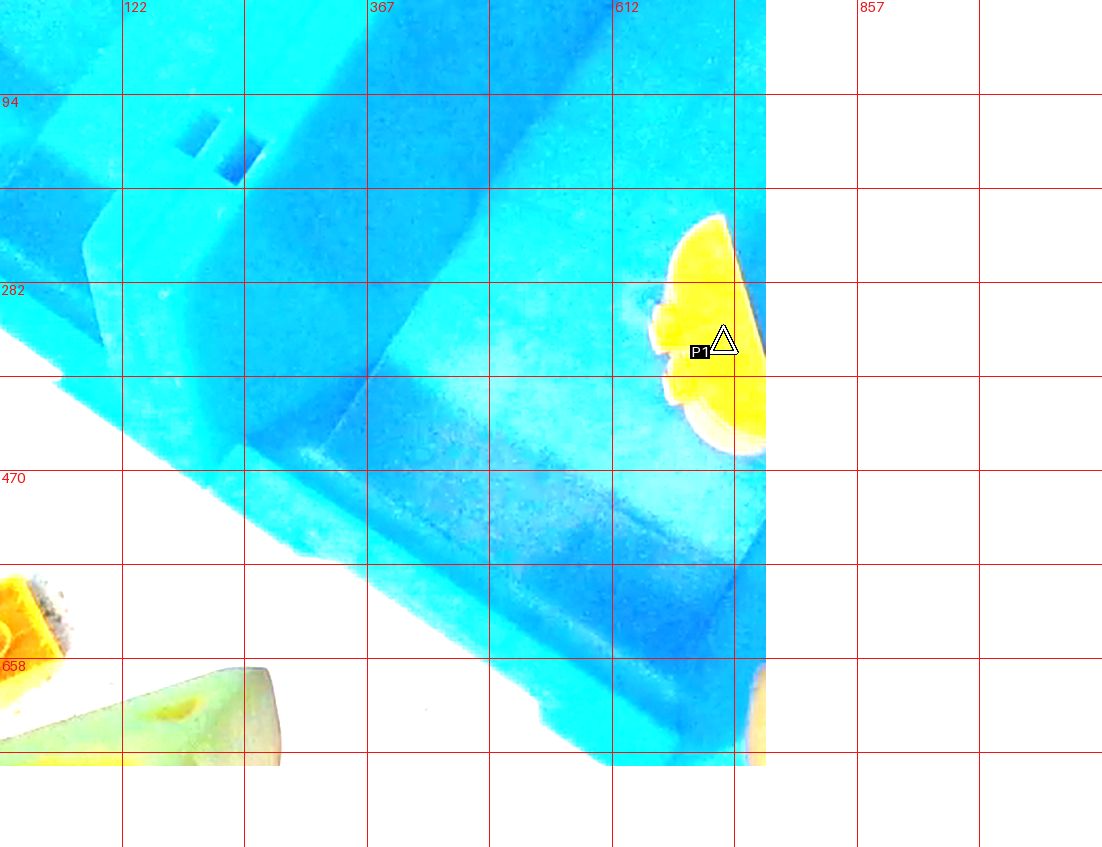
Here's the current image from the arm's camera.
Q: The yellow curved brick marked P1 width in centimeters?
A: Approx. 2.8 centimeters
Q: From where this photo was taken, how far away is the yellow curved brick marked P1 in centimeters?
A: Approx. 21.5 centimeters
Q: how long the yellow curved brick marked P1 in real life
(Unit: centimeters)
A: Approx. 5.9 centimeters
